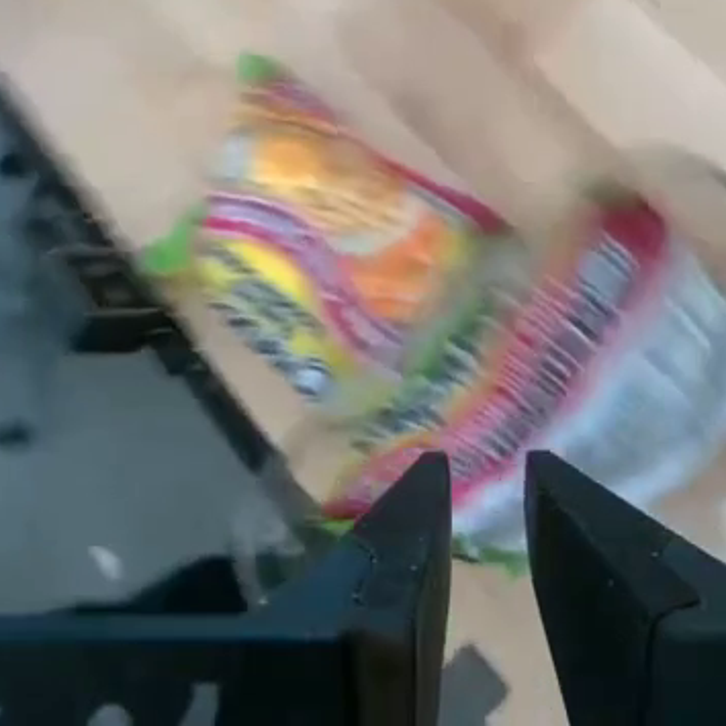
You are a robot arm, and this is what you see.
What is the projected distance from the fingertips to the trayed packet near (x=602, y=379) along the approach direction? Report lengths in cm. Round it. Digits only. 6
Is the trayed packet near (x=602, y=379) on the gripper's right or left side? right
